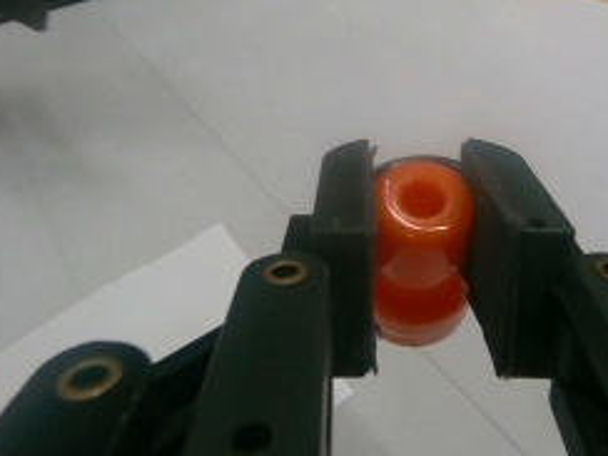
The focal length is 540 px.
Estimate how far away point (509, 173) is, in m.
0.090
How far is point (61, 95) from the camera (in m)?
0.354
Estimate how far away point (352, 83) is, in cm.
34.1
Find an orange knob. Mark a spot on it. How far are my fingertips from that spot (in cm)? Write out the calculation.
Where the fingertips would meet: pixel (413, 188), depth ≈ 11.2 cm
Orange knob: pixel (424, 203), depth ≈ 9.5 cm
Forward = object depth - fingertip depth = 9.5 - 11.2 = -1.7 cm
Right of the fingertips ≈ 0.1 cm
Down from the fingertips ≈ 0.2 cm
Total distance = √(forward² + right² + down²) = √((-1.7)² + 0.1² + 0.2²) = 1.7 cm
